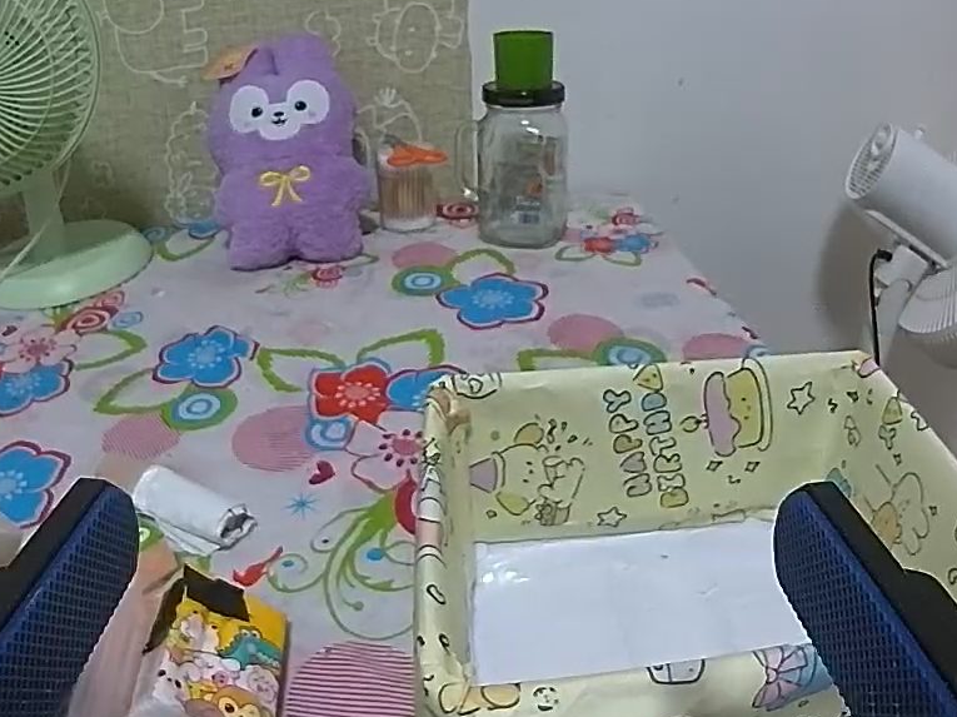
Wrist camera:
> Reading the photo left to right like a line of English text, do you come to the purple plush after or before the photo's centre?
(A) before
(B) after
A
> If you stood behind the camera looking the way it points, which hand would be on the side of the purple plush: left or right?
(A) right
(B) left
B
